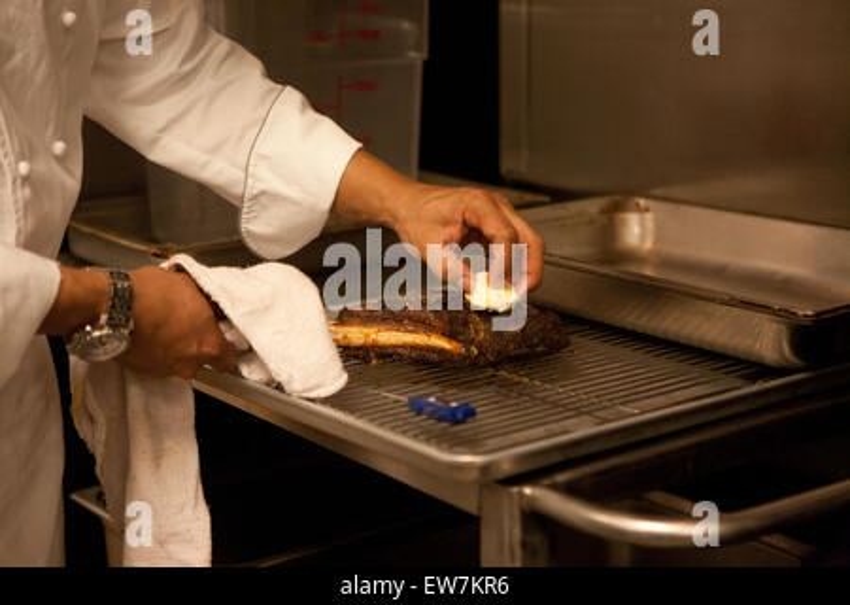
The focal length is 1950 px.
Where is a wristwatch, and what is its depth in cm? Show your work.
Location: (106, 326)
Edges: (89, 362), (129, 276)
Size in the image = √((129 - 89)² + (362 - 276)²) = 95 px
Actual size ≈ 10.1 cm
Distance = focal length × actual size / size in the image = 1950 × 10.1 / 95 = 207.3 cm
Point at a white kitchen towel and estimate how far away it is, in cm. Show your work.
Location: (167, 407)
Edges: (114, 562), (299, 271)
Size in the image = √((299 - 114)² + (562 - 271)²) = 345 px
Actual size ≈ 39.7 cm
Distance = focal length × actual size / size in the image = 1950 × 39.7 / 345 = 224.4 cm
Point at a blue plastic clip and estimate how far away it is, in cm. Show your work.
Location: (442, 409)
Edges: (408, 401), (475, 414)
Size in the image = √((475 - 408)² + (414 - 401)²) = 68 px
Actual size ≈ 7.3 cm
Distance = focal length × actual size / size in the image = 1950 × 7.3 / 68 = 209.3 cm
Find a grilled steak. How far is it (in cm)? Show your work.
Location: (444, 335)
Edges: (333, 333), (567, 337)
Size in the image = √((567 - 333)² + (337 - 333)²) = 234 px
Actual size ≈ 28.2 cm
Distance = focal length × actual size / size in the image = 1950 × 28.2 / 234 = 235.0 cm
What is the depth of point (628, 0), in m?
3.002
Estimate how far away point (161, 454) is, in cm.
225.6
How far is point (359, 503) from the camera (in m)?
2.916
